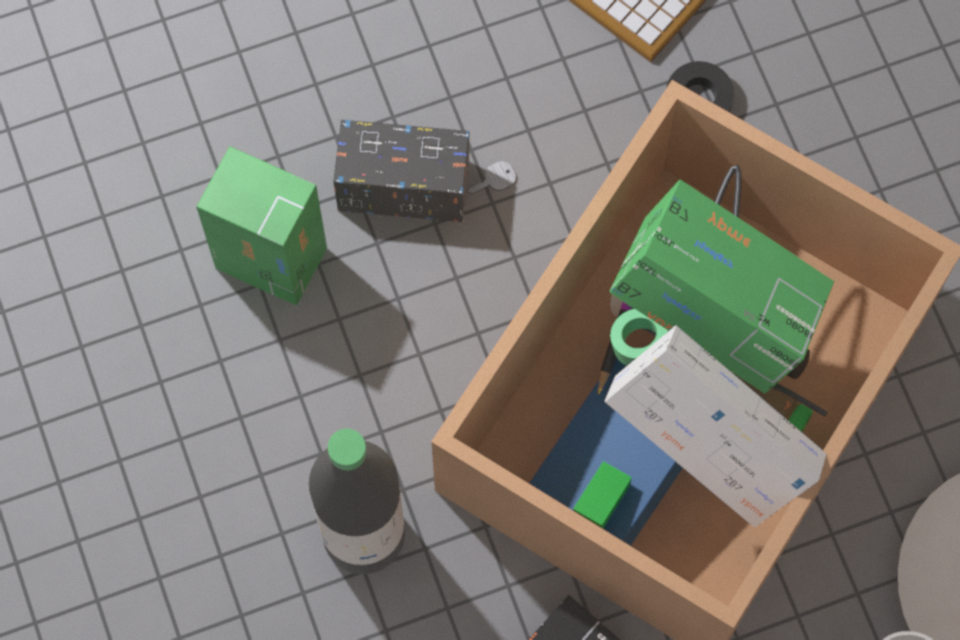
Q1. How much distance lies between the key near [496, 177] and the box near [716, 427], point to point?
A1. about 0.41 m

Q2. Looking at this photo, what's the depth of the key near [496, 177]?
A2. about 2.28 m

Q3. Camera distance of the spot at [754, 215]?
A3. about 2.25 m

